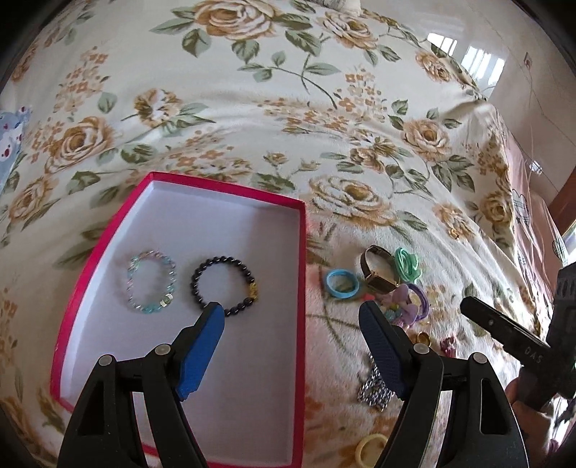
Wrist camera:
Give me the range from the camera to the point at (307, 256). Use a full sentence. The point at (307, 256) is at a depth of 10.2 in.
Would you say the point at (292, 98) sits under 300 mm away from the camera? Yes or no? no
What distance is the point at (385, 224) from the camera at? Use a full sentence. From the lens, the point at (385, 224) is about 12.3 in away.
